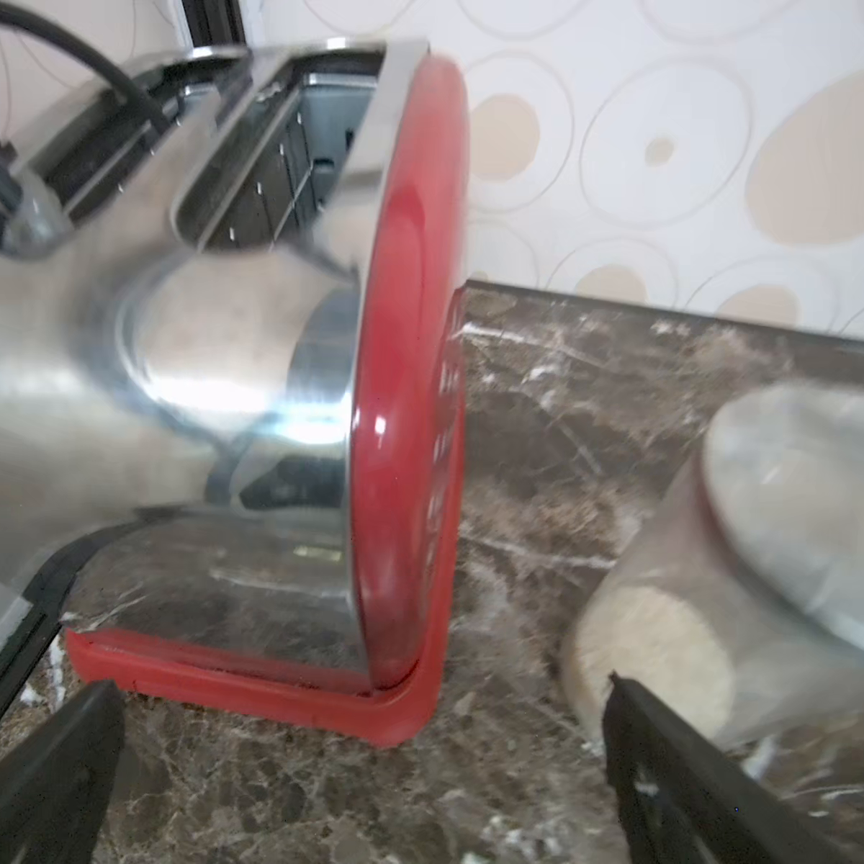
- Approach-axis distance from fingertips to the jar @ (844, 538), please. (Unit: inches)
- 1.0 inches
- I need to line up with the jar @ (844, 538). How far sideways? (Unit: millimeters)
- Right by 109 millimeters
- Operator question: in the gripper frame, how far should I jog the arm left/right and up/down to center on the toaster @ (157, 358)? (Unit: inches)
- Left by 1.9 inches, up by 2.0 inches
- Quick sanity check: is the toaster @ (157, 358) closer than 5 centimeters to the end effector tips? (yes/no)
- No
